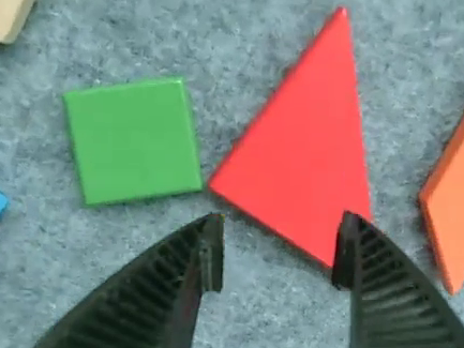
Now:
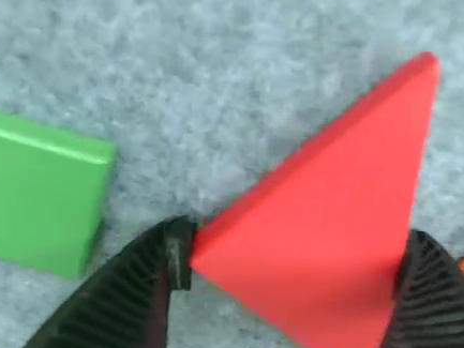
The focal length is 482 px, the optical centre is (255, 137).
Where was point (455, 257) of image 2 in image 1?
[424, 172]
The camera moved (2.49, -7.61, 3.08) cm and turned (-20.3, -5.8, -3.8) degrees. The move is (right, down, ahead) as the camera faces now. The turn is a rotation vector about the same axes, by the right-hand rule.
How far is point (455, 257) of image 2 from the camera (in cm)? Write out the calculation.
Match in image 1: (424, 172)
Lens distortion: small
Corrected for the turn = (424, 172) rotated by (20.3, 5.8, 3.8) degrees = (491, 9)
Parallax in y = 9 - 257 = -248 px
Pixels from centre = 9 - 137 = -128 px
Depth = (focal length × move down - pixels from centre × move ahead) / parallax = (482 × (-7.61) - (-128) × 3.08) / (-248) = (-3668.02 - (-394.24)) / (-248) = -3273.78 / (-248) = 13.2 cm
